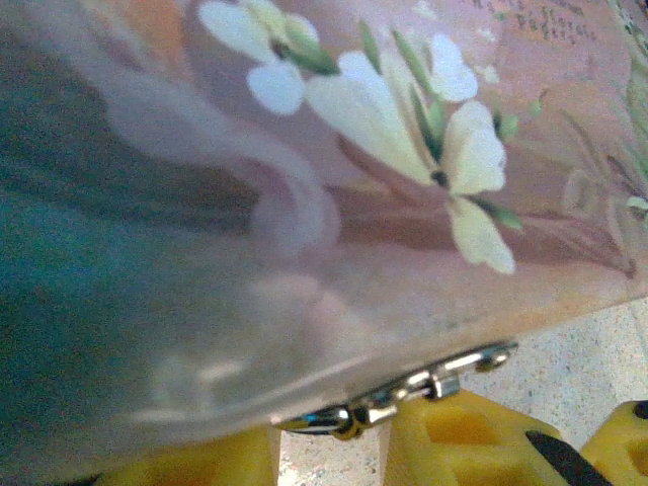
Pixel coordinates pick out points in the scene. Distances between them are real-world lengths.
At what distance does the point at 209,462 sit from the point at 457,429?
0.140 feet

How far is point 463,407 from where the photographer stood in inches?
2.75

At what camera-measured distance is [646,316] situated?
356 millimetres

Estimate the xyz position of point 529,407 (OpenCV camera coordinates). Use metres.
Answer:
(0.125, 0.100, 0.237)

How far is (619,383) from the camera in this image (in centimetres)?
30.6

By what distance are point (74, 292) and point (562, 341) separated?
1.006ft

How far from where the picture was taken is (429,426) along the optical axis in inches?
2.77

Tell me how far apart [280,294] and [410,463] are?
0.106ft

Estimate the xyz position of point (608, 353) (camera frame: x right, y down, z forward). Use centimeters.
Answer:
(22.1, 8.7, 30.3)

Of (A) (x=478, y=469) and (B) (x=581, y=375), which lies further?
(B) (x=581, y=375)

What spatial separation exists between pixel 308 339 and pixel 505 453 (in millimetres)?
38

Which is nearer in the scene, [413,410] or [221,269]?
[221,269]

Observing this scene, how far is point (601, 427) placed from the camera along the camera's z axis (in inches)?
4.32

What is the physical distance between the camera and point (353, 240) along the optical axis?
4.9 centimetres

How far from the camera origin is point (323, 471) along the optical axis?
0.156m

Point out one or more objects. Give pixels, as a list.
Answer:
- padlock (405, 387)

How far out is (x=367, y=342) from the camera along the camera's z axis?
4.4 cm

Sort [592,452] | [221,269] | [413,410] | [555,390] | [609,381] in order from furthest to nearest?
1. [609,381]
2. [555,390]
3. [592,452]
4. [413,410]
5. [221,269]
